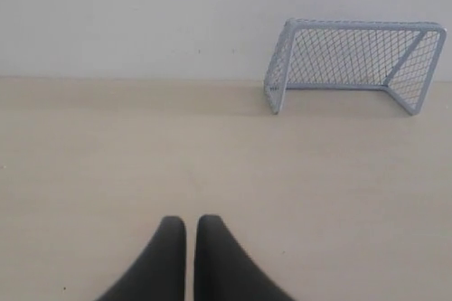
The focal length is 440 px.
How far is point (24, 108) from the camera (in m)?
0.59
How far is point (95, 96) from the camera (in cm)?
62.9
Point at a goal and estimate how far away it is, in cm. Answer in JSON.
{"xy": [390, 57], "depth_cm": 67.6}
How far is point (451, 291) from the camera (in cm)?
35.4
